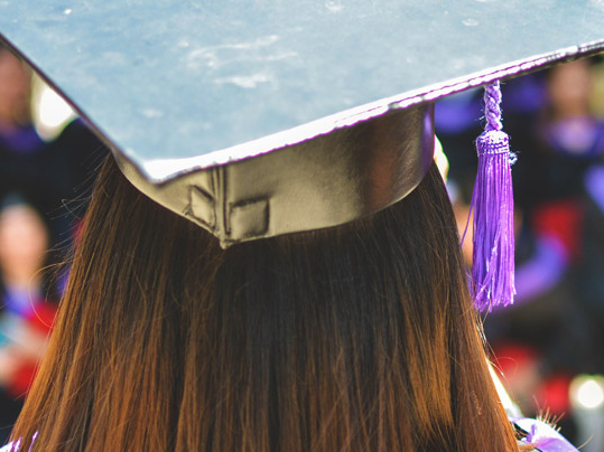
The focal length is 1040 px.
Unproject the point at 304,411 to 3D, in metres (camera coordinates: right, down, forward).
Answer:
(0.00, 0.16, 0.89)

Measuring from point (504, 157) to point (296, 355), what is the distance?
1.33ft

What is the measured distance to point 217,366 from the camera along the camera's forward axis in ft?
2.96

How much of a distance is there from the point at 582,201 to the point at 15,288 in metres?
2.18

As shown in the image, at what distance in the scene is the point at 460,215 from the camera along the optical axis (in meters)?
3.75

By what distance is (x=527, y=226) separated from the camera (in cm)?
410

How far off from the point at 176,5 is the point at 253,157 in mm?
199

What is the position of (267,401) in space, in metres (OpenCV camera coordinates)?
(-0.03, 0.15, 0.89)

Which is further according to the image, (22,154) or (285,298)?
(22,154)

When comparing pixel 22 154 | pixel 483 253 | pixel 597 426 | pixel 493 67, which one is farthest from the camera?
pixel 597 426

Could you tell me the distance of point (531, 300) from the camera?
404cm

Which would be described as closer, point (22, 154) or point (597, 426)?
point (22, 154)

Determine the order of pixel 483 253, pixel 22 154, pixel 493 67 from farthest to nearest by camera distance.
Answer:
pixel 22 154 → pixel 483 253 → pixel 493 67

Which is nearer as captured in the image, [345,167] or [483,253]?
[345,167]

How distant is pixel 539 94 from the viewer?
13.7ft

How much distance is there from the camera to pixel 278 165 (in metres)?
0.91

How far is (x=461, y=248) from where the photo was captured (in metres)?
1.00

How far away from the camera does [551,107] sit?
4.19m

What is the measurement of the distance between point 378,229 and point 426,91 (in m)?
0.15

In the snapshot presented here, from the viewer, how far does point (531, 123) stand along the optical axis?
4.18 metres

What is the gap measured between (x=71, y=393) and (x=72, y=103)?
0.92 ft

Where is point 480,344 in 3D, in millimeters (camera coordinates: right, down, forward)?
(168, 112, 974)

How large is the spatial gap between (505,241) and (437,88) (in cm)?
38
